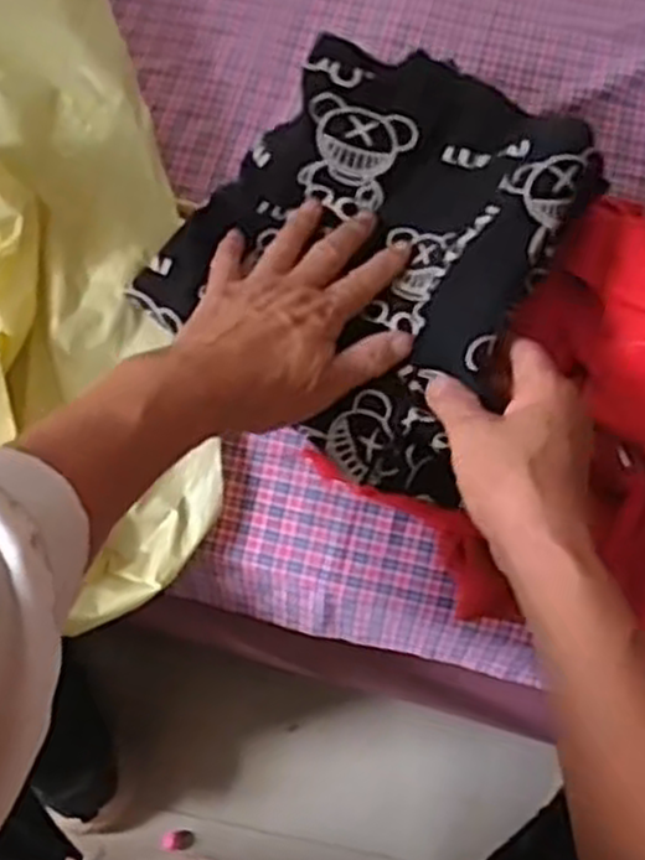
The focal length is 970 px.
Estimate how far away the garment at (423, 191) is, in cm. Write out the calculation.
Edge pixels: (498, 88), (326, 459)
Real span: about 22.3 cm
Apparent span = sqrt((498 - 326)^2 + (459 - 88)^2) = 409 px
Depth = focal length * real span / apparent span = 970 * 22.3 / 409 = 52.9 cm
